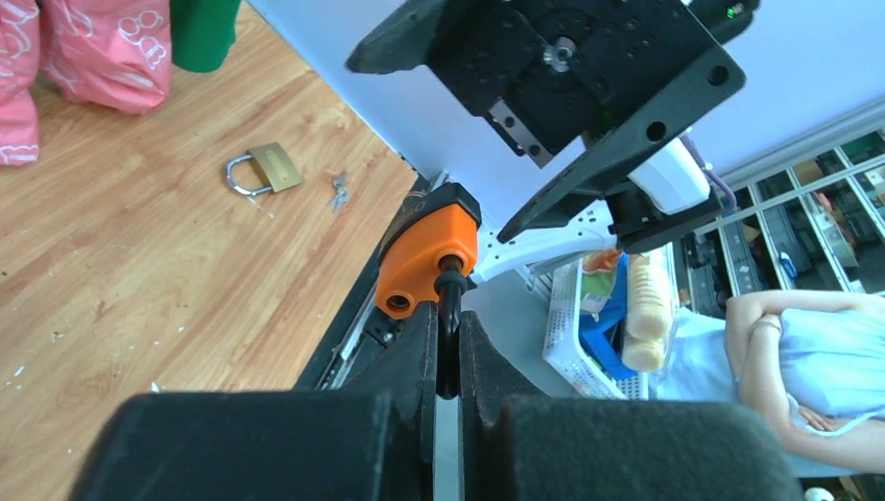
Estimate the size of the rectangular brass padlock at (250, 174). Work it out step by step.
True size ≈ 9.5 cm
Edge pixels: (227, 182), (293, 160)
Size in the image = √((293 − 227)² + (182 − 160)²) = 70 px
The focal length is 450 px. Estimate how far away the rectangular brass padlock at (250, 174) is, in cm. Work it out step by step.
Depth = focal length × true size / size in the image = 450 × 9.5 / 70 = 61.1 cm
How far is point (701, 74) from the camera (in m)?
0.18
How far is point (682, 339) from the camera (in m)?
1.15
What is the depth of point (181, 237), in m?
0.51
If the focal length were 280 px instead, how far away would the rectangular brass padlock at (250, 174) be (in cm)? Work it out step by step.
Depth = focal length × true size / size in the image = 280 × 9.5 / 70 = 38.0 cm
